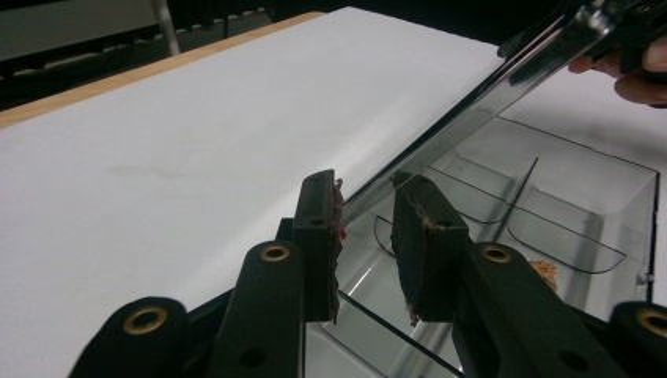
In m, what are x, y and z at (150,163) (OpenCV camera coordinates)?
(-0.138, -0.019, 0.258)

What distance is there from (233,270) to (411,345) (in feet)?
0.33

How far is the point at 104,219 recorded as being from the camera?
21.5 centimetres

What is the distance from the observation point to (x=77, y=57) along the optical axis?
5.250ft

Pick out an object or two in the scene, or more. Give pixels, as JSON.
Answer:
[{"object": "clear lid", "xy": [472, 95]}]

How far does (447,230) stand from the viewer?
70 millimetres

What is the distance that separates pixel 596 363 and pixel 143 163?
280 millimetres

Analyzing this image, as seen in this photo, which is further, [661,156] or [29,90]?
[29,90]

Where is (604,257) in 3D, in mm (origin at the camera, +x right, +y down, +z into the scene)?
(161, 41, 199)

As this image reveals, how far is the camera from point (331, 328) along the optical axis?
16.6 cm

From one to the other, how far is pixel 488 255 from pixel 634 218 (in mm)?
198

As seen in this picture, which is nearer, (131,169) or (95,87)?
(131,169)

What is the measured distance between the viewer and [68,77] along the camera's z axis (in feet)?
5.31

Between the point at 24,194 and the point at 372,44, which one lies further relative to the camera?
the point at 372,44

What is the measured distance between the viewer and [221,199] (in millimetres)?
231

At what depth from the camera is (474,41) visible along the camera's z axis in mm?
465

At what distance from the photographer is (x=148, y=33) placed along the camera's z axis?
1.70 meters
